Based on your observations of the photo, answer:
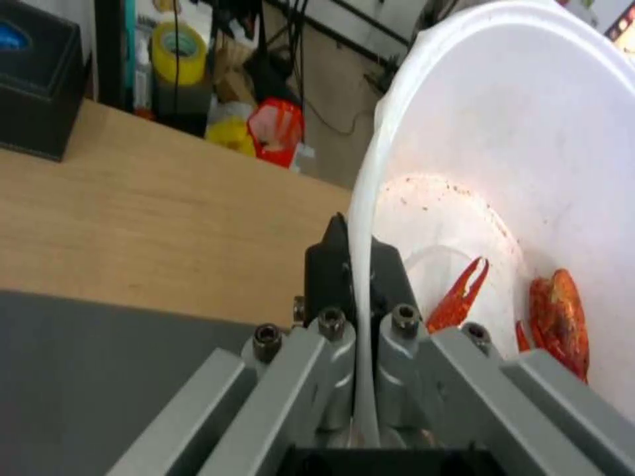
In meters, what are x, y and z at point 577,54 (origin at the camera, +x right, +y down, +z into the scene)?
(0.141, -0.075, 0.173)

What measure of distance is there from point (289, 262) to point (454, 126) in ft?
1.312

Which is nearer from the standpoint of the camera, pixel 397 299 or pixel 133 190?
pixel 397 299

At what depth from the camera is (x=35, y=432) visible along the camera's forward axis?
0.329m

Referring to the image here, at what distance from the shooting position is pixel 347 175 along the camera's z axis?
2.017m

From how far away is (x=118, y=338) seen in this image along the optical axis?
39.9 centimetres

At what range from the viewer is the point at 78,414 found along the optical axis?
0.350 m

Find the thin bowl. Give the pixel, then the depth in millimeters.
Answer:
[530,164], 211 millimeters

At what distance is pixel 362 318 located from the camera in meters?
0.109

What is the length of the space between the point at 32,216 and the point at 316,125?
5.904ft

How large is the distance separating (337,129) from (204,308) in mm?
1853

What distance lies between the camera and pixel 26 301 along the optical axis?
37.3 cm

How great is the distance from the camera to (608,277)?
20.0 cm

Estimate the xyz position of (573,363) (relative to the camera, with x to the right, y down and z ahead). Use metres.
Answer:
(0.156, 0.057, 0.194)

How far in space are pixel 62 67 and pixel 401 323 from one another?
525mm

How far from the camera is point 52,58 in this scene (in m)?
0.421

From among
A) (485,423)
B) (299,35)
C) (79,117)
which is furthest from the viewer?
(299,35)

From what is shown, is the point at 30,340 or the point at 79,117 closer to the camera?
the point at 30,340
